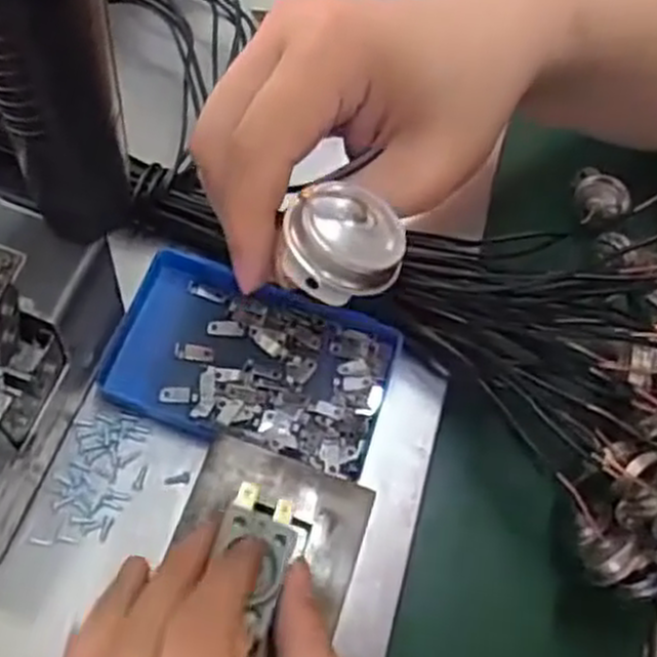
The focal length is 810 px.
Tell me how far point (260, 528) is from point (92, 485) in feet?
0.27

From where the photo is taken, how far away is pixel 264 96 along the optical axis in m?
0.22

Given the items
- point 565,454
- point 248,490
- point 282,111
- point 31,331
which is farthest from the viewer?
point 565,454

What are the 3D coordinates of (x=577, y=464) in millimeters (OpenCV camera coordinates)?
(97, 52, 336)

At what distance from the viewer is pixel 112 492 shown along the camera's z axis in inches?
12.82

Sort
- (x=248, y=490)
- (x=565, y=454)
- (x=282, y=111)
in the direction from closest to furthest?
(x=282, y=111) → (x=248, y=490) → (x=565, y=454)

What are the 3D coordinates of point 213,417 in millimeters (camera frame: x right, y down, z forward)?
(-48, 36, 339)

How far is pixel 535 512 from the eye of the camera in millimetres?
364

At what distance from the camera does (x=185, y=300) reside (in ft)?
1.18

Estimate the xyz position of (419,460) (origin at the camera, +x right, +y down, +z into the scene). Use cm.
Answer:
(3.6, 5.3, 34.8)

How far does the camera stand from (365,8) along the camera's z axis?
0.776 feet

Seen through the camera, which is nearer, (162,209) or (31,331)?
(31,331)

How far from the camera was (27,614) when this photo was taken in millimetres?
322

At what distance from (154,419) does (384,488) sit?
0.10 m

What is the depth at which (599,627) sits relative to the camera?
1.157 feet

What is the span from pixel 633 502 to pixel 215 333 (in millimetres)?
176

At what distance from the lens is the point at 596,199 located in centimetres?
41.0

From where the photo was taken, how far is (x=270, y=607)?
0.28 metres

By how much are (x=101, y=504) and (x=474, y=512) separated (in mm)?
156

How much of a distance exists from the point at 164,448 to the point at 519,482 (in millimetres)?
153

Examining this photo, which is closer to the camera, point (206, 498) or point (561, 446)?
point (206, 498)

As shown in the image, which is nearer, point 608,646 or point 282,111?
point 282,111

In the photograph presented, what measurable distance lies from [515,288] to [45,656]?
250 mm
